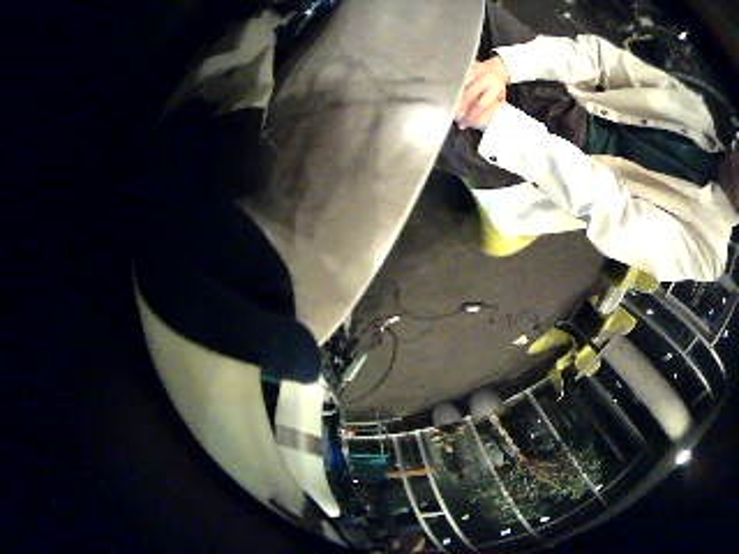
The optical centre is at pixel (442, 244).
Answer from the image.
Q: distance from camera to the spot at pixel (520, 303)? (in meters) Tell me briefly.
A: I'd say 1.46 m.
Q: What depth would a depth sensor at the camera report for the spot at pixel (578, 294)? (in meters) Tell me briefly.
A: Its depth is about 1.82 m.
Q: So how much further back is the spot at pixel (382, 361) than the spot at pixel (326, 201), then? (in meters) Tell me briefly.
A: Looks like 1.21 m.
